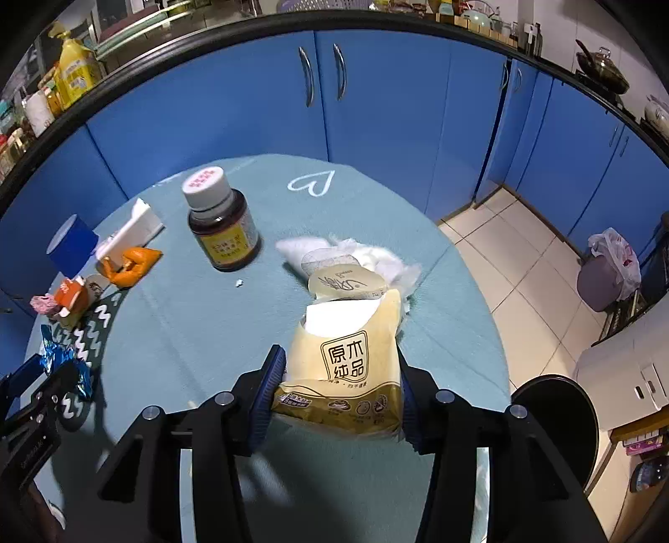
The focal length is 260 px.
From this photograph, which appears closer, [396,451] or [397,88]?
[396,451]

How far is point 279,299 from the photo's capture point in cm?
16.5

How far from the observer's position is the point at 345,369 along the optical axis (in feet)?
0.316

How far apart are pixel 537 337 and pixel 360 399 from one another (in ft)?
3.170

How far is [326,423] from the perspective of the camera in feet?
0.265

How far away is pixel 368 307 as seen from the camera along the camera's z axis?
4.45 inches

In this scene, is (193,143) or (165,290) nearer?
(165,290)

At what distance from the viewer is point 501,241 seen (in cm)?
94.4

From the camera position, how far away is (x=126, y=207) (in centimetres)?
27.3

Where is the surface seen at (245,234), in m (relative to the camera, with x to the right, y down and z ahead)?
(-0.061, -0.034, 0.168)

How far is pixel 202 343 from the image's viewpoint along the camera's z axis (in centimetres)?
15.0

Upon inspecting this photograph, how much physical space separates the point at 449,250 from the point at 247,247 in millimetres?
148

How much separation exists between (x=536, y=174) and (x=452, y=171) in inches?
24.96

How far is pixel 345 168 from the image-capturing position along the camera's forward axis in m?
0.251

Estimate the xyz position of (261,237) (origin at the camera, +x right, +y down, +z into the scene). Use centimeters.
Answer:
(-5.9, -3.8, 19.9)

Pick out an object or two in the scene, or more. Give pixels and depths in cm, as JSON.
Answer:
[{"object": "yellow tissue pack", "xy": [345, 368], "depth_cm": 9.7}]

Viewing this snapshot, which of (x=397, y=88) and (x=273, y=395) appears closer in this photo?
(x=273, y=395)

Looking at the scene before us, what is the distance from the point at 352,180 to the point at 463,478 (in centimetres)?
24.4
